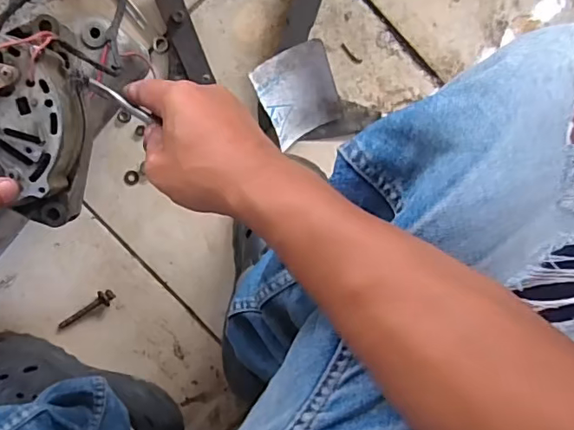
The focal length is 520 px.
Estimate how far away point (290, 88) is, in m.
0.587
